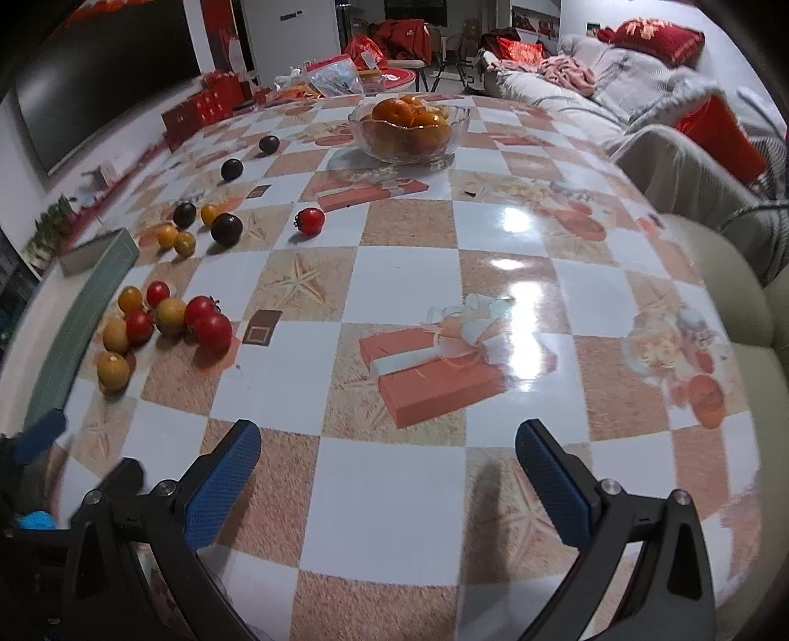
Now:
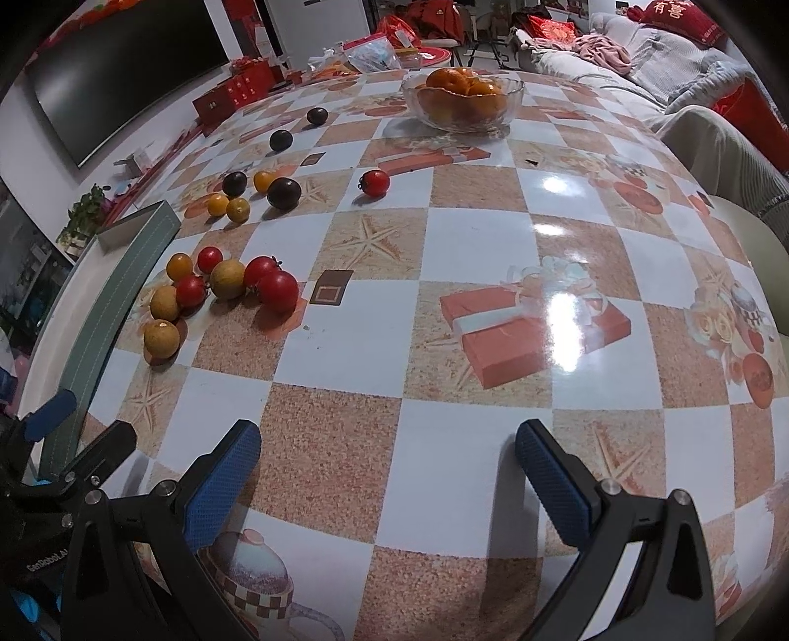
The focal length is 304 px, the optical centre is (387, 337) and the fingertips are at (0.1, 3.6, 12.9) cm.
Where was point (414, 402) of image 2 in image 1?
[331, 440]
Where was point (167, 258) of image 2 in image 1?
[120, 290]
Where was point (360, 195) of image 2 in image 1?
[295, 233]
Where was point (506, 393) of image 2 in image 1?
[419, 432]
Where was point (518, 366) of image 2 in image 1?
[432, 406]
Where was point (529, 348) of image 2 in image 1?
[445, 389]
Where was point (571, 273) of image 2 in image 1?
[494, 310]
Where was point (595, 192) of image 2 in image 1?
[533, 221]
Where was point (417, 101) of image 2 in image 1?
[361, 133]
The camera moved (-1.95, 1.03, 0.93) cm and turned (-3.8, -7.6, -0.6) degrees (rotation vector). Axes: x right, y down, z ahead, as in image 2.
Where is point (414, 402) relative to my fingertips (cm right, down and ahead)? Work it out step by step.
In image 1: (331, 440)
Lens distortion: too large to triangulate
Depth by eye ≈ 12.6 cm
Right of the camera = (x - centre x) × depth / focal length = (414 - 387) × 12.6 / 304 = 1.1 cm
Down from the camera = (y - centre y) × depth / focal length = (402 - 337) × 12.6 / 304 = 2.7 cm
From the fingertips = (right, down, depth) - fingertips = (1.1, 2.7, 12.6) - (0.1, 3.6, 12.9) = (1.0, -0.9, -0.3) cm
Between the fingers? yes
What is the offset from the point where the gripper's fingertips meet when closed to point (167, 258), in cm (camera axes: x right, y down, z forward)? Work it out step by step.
In image 1: (120, 290)
Lens distortion: too large to triangulate
Depth by eye ≈ 22.3 cm
Right of the camera ≈ -20.7 cm
Down from the camera ≈ -7.4 cm
From the fingertips = (right, down, depth) - fingertips = (-20.7, -7.4, 22.3) - (0.1, 3.6, 12.9) = (-20.8, -11.0, 9.4) cm
Between the fingers? no
